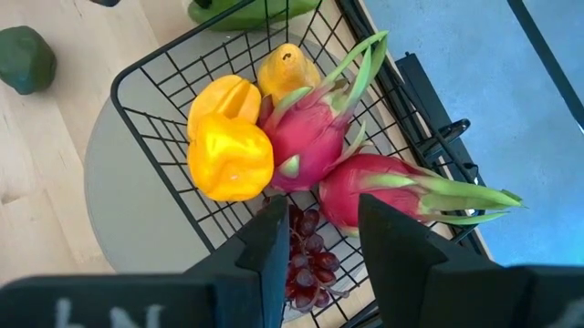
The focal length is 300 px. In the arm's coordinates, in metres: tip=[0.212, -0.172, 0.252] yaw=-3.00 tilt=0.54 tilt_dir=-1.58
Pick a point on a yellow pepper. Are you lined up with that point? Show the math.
Yellow pepper: pixel (228, 149)
Where the gripper would land: (279, 213)
Offset right in the image ≈ -0.048 m
Offset up in the image ≈ 0.050 m
Image right, in the arm's axes = (cos(yaw), sin(yaw)) = (cos(-3.00), sin(-3.00)) = (-0.990, -0.141)
Image up, in the arm's axes = (-sin(yaw), cos(yaw)) = (0.141, -0.990)
Move = offset right × image right + offset up × image up = -0.048 × (-0.990, -0.141) + 0.050 × (0.141, -0.990) = (0.055, -0.043) m
Target = tip + move = (0.212, -0.172) + (0.055, -0.043) = (0.267, -0.215) m
Length of the move = √(0.055² + (-0.043)²) = 0.070 m
Lined up (within 0.02 m)? 0.070 ≥ 0.02, so no
